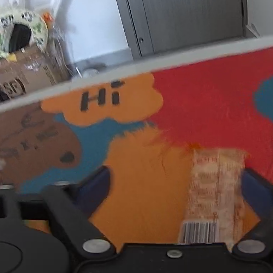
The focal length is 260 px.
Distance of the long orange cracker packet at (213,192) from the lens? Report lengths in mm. 157 mm
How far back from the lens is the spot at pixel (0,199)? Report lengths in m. 0.09 m
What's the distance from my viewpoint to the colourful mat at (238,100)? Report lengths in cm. 24 cm
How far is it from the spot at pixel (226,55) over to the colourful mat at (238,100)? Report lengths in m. 0.09 m
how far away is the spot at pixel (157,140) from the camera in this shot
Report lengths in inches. 9 in
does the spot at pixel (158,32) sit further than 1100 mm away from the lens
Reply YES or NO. YES
